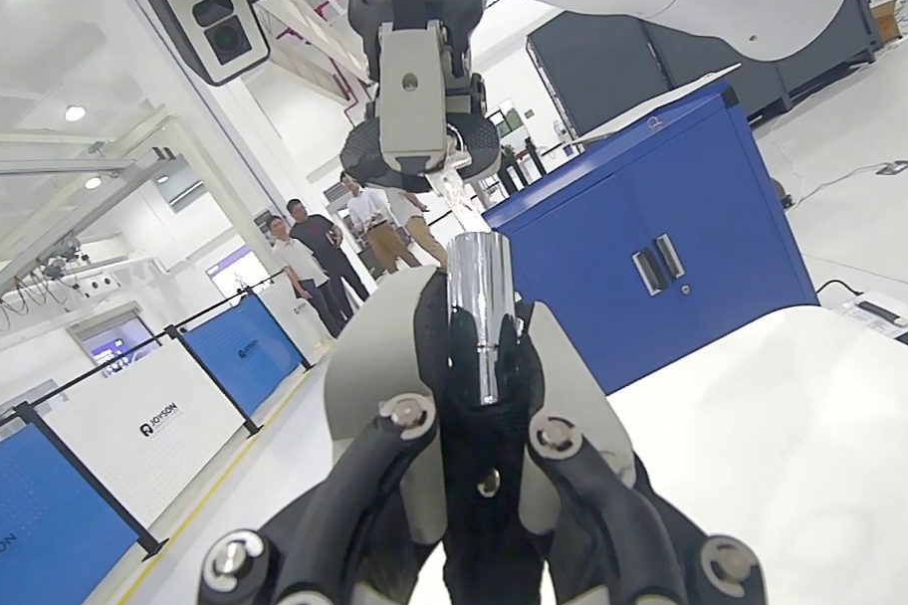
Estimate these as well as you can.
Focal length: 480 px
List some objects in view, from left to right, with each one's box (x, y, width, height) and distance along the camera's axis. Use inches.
1. white barrier panel: [49, 342, 195, 184], 130.6 in
2. blue barrier panel: [185, 296, 117, 118], 185.5 in
3. white barrier panel: [257, 279, 74, 86], 221.1 in
4. blue metal cabinet: [486, 82, 330, 310], 43.1 in
5. cardboard box: [871, 0, 31, 45], 162.5 in

